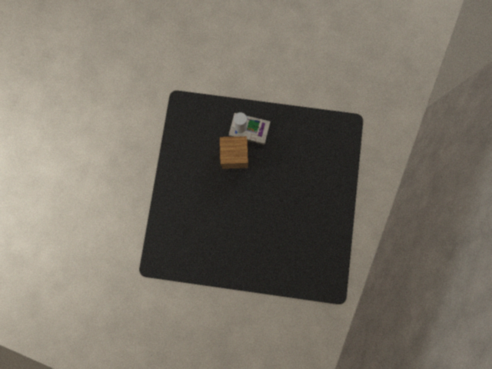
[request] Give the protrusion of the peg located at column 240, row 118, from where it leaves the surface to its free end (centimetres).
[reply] 5.2
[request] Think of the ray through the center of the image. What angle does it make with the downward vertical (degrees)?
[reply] 8
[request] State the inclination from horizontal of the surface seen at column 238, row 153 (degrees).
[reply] 0
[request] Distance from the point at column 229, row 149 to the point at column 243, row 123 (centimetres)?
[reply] 5.3
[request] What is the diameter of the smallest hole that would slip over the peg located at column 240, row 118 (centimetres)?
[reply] 2.3
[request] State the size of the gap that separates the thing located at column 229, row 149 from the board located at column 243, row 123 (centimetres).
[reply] 0.5
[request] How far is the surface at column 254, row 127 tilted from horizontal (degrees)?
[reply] 0
